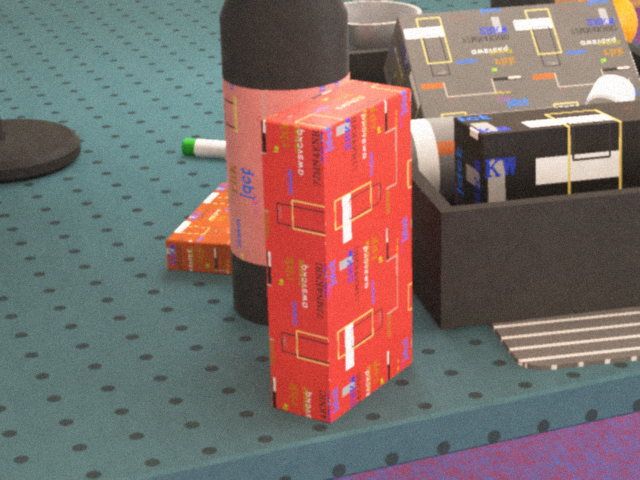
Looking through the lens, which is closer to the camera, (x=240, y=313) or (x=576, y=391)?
(x=576, y=391)

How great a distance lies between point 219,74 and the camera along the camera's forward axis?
1.512 metres

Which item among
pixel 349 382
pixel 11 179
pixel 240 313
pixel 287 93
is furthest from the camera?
pixel 11 179

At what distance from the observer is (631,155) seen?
1014 millimetres

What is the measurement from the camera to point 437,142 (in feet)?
3.611

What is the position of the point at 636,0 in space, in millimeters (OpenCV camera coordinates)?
(1124, -851, 5600)

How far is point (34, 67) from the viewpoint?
5.097 ft

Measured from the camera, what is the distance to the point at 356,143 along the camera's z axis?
0.814 m

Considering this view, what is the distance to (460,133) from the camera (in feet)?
3.394

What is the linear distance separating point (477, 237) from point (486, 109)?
25.2 centimetres

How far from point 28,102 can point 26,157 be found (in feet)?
0.724

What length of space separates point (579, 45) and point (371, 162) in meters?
0.423

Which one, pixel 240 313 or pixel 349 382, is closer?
pixel 349 382

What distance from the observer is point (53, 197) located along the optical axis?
1.195 m

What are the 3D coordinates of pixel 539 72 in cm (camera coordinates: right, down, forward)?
(16.5, -12.6, 118.5)

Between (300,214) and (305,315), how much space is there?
5.7cm

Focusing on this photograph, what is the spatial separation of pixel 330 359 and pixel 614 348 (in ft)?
0.612

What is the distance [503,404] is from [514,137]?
201mm

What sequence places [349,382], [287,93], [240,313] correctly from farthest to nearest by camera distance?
[240,313] → [287,93] → [349,382]

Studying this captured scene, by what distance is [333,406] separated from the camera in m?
0.843

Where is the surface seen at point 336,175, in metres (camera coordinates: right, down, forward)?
(0.008, -0.033, 0.803)

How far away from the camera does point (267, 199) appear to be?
0.819m

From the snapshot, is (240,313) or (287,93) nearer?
(287,93)
